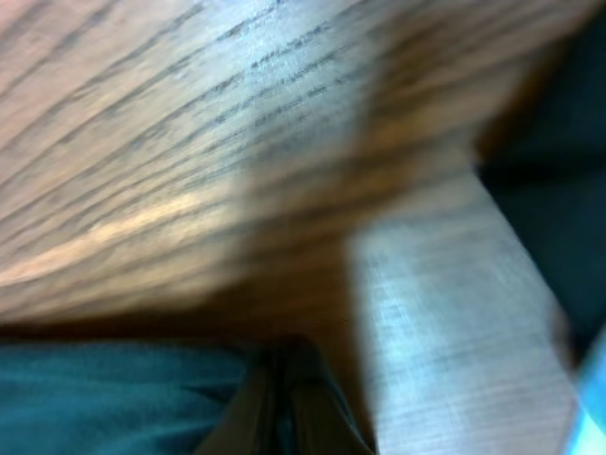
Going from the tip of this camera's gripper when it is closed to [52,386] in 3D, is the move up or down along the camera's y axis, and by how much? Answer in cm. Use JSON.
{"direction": "down", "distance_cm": 2.2}

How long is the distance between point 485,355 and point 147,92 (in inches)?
4.48

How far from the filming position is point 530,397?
121 millimetres

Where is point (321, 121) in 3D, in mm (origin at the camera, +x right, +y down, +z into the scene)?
(4, -24, 94)

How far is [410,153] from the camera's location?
9.4 centimetres

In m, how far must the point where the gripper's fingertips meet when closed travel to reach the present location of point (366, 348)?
0.04

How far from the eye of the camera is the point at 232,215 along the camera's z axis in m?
0.11

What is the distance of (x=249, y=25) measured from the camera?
8.7 cm

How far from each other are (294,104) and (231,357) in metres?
0.08

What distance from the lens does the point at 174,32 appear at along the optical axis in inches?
3.53

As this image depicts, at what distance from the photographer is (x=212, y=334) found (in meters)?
0.13

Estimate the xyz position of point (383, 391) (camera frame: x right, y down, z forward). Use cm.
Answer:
(2.5, 5.1, 12.9)

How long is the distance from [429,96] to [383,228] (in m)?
0.03

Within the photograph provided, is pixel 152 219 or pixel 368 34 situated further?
pixel 152 219

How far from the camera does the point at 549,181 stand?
90mm

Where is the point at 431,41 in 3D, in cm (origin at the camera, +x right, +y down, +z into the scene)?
(2.6, -3.8, 8.4)

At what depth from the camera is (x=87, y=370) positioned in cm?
13.6

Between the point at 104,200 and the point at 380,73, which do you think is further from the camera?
the point at 104,200

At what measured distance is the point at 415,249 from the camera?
105 mm

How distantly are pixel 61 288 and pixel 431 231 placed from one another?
11.6 cm

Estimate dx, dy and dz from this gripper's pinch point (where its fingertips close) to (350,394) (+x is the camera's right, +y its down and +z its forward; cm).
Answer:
(2.0, 1.9, 3.6)

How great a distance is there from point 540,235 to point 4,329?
174mm

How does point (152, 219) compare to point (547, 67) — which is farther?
point (152, 219)

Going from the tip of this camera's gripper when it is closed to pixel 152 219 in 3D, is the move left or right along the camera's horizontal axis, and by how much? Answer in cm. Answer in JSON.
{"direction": "left", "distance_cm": 3.7}

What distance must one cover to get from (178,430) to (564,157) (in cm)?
13.9
